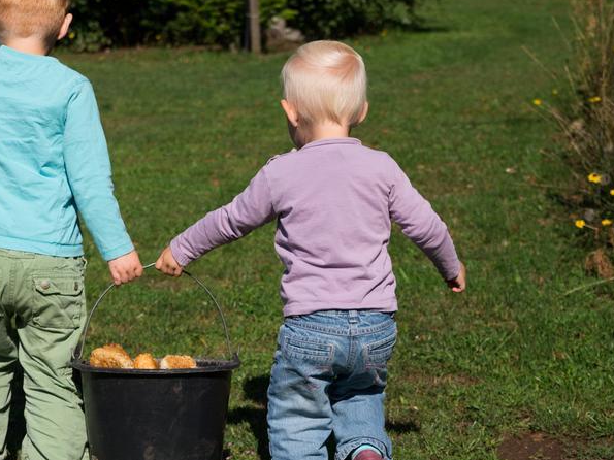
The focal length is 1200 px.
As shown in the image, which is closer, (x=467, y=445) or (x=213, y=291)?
(x=467, y=445)

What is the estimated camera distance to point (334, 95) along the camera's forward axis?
3.75 meters

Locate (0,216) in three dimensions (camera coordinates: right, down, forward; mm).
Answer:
(-961, -44, 3753)

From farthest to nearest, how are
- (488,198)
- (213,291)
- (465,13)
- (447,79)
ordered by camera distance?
(465,13) → (447,79) → (488,198) → (213,291)

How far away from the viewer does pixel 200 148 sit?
10.5 m

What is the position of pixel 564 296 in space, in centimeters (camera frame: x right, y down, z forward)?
(133, 34, 625)

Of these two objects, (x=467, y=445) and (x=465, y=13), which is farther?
(x=465, y=13)

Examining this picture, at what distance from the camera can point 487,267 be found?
6.81 metres

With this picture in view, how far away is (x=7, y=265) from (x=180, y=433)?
75 cm

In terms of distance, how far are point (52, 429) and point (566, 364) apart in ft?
7.91

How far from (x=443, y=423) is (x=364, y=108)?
149 cm

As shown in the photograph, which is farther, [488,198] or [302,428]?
[488,198]

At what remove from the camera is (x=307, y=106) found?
3784 millimetres

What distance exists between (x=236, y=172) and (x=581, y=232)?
122 inches

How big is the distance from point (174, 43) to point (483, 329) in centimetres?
1452

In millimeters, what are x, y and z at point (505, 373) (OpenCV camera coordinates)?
(855, 621, 5225)

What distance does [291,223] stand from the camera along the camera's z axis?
375 centimetres

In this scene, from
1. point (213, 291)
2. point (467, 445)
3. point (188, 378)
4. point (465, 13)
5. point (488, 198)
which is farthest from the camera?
point (465, 13)

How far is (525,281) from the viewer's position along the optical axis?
6549 mm

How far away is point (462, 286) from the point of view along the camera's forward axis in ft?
13.4

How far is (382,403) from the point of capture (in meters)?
4.01

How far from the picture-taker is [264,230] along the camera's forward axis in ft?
25.4

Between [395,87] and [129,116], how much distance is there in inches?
135
